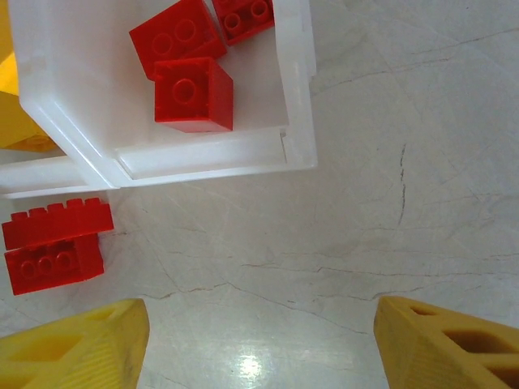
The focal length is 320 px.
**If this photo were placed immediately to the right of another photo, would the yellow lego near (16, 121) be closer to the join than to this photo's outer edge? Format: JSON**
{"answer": "yes"}

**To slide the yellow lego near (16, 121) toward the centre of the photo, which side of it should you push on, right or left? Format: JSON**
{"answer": "left"}

